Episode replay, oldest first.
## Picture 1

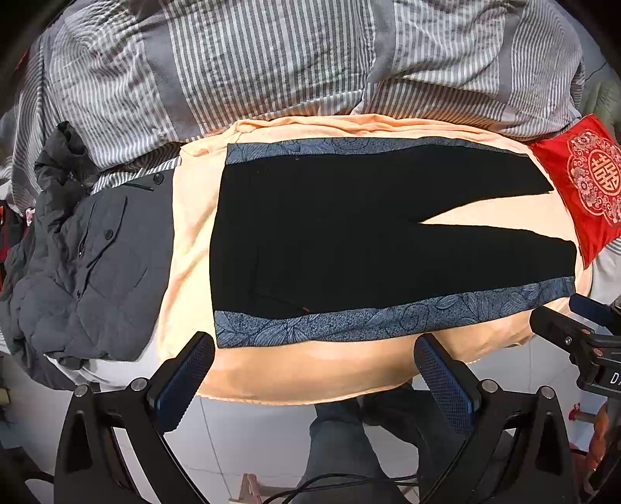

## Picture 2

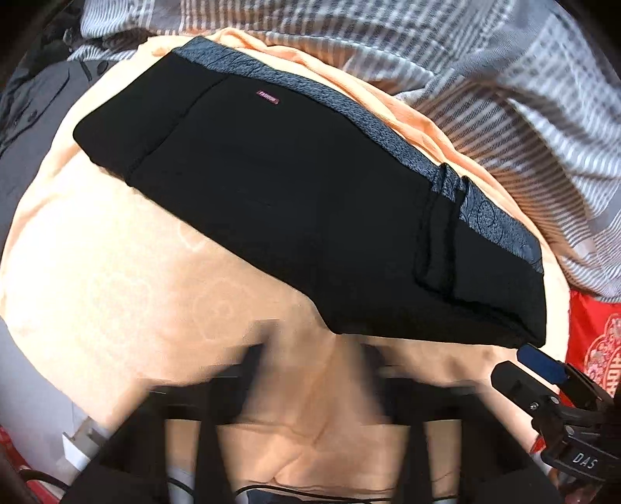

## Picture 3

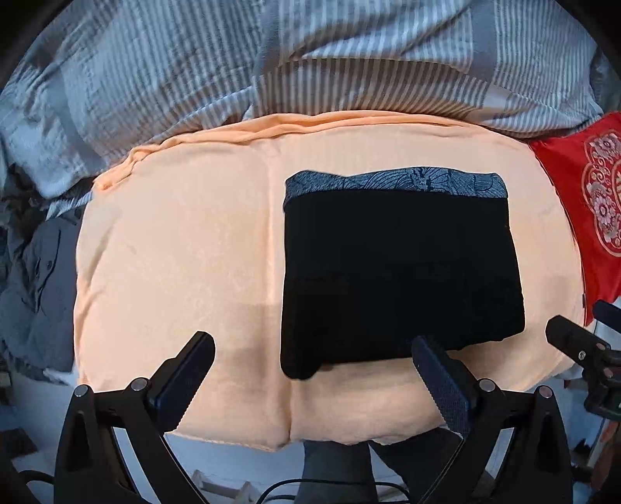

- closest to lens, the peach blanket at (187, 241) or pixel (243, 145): the peach blanket at (187, 241)
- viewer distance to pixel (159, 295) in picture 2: 16.5 cm
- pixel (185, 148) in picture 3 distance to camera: 38.9 cm
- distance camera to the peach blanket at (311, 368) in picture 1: 31.2 cm
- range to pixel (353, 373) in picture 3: 26.6 cm
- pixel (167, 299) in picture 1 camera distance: 31.1 cm
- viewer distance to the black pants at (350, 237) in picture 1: 33.3 cm
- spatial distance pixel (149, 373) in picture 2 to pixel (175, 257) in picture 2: 10.1 cm
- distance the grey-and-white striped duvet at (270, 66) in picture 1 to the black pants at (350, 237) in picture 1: 32.0 cm
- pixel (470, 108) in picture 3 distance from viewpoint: 31.5 cm
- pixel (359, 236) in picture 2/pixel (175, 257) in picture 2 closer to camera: pixel (175, 257) in picture 2
